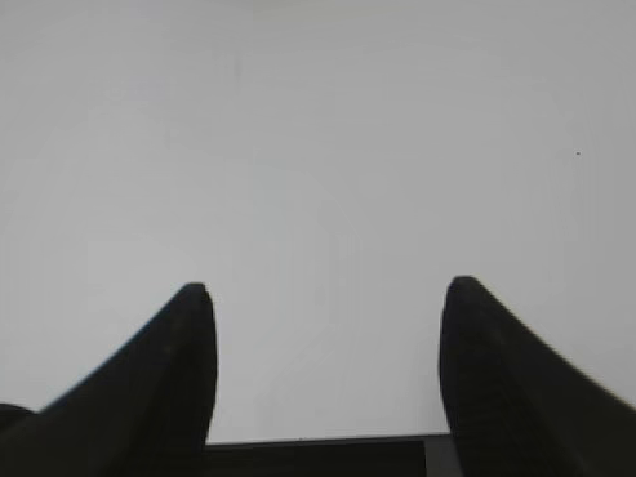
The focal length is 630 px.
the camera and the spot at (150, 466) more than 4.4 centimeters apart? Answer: Yes
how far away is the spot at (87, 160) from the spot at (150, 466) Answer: 34.5 centimeters
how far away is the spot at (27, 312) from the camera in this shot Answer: 35.7 centimeters
